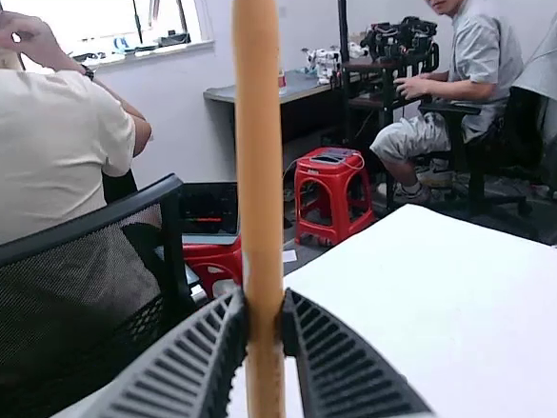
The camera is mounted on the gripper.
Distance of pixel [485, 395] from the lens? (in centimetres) ~45.2 centimetres.
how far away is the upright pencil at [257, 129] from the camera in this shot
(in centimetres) ~10.9 centimetres.
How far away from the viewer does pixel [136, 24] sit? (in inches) ~91.1 inches.
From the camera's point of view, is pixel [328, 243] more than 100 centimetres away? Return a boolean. True
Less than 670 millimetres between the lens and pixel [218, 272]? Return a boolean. False
